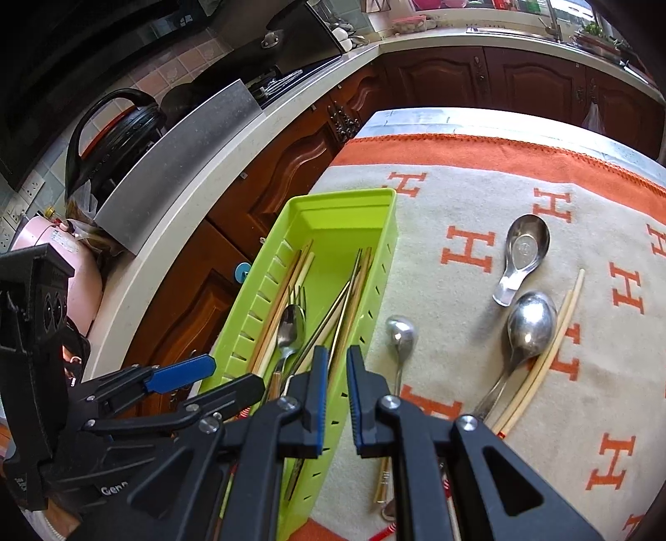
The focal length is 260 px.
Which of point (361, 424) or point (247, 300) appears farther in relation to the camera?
point (247, 300)

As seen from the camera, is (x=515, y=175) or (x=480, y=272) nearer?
(x=480, y=272)

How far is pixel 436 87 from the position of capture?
0.619 metres

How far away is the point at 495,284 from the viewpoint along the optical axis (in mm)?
174

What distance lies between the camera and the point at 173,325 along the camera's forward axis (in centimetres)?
32.5

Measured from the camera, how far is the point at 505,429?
0.120m

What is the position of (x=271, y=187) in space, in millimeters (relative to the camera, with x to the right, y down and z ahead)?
(-115, -179, 428)

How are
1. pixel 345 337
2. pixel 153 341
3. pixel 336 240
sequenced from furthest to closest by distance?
pixel 153 341, pixel 336 240, pixel 345 337

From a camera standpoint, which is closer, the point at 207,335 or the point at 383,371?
the point at 383,371

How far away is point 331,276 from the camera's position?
0.242 metres

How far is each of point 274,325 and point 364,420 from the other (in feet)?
0.568

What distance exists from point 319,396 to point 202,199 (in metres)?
0.321

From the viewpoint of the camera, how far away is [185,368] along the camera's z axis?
0.160 m

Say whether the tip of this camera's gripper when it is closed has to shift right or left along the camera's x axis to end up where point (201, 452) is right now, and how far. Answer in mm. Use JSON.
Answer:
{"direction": "left", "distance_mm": 38}

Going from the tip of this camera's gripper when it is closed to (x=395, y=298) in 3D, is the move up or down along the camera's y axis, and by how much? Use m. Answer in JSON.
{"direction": "up", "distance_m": 0.027}

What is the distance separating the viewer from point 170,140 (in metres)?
0.274

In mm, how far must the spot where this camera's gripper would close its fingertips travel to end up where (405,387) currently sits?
71

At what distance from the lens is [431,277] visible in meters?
0.202

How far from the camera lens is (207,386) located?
0.604ft

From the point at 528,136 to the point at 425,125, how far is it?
0.170 meters

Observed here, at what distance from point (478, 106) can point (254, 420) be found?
990mm

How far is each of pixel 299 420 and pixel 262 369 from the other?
0.148 metres

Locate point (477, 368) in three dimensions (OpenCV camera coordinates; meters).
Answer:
(0.100, 0.058, 0.151)

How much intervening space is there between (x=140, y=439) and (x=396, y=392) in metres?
0.159

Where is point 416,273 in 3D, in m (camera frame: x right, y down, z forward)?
(0.070, -0.011, 0.210)

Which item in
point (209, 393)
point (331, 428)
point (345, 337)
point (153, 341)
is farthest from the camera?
point (153, 341)

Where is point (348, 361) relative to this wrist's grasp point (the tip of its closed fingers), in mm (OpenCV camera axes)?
(5, -4, -21)
